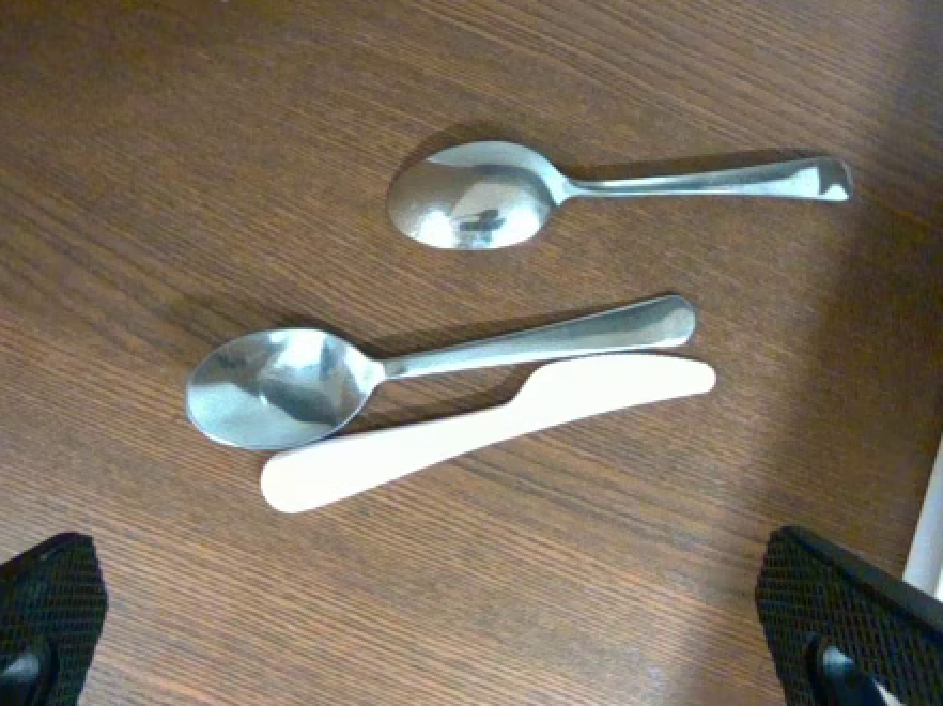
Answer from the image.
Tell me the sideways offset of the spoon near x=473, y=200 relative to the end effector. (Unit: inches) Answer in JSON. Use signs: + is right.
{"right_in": 0.6}
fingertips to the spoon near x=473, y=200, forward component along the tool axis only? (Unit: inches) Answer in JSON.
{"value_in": 7.4}
